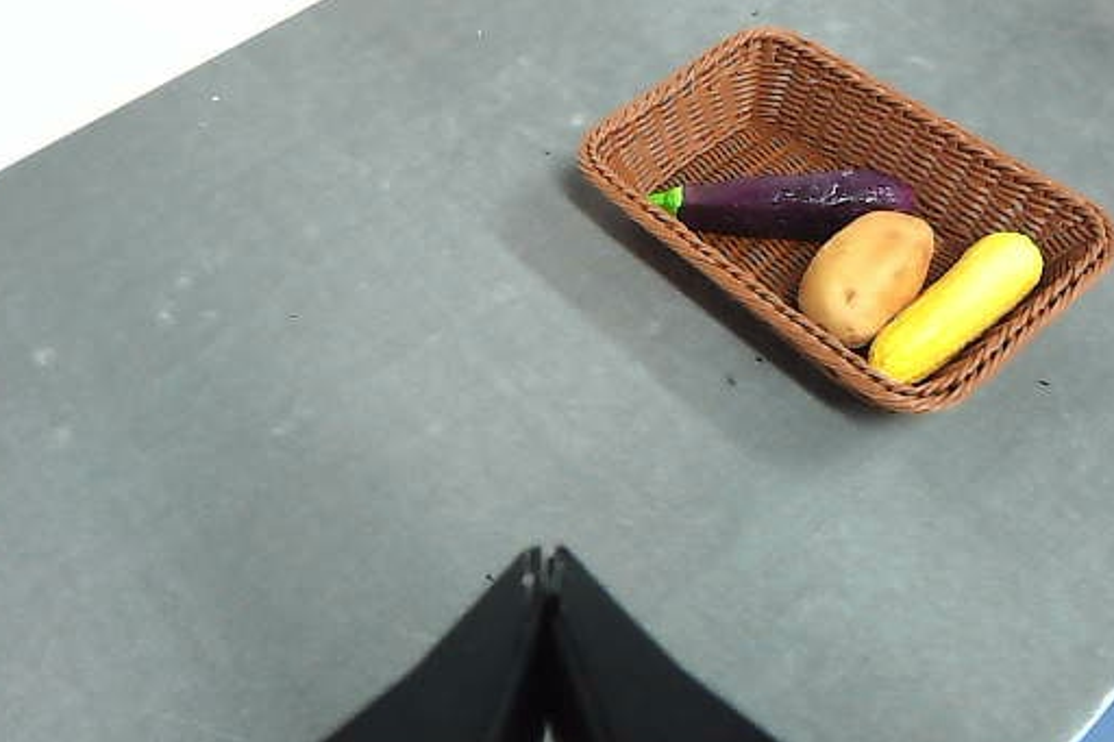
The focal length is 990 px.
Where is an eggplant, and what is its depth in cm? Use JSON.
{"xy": [790, 201], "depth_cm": 62.9}
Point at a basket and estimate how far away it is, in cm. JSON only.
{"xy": [703, 94], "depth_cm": 69.1}
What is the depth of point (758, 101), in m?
0.726
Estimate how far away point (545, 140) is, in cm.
74.5
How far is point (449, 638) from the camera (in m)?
0.102
